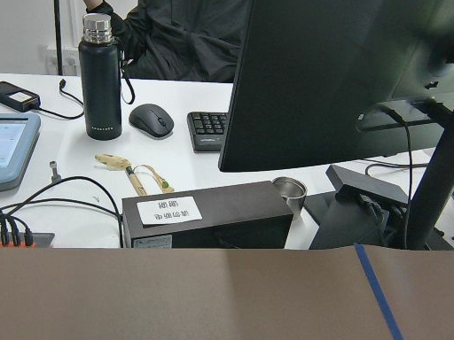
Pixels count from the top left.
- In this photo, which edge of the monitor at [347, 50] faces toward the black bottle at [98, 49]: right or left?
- left
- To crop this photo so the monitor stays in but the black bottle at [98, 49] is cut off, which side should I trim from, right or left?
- left
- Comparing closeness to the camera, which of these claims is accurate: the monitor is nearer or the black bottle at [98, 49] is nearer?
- the monitor is nearer
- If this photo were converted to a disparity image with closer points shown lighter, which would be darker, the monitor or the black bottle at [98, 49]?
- the black bottle
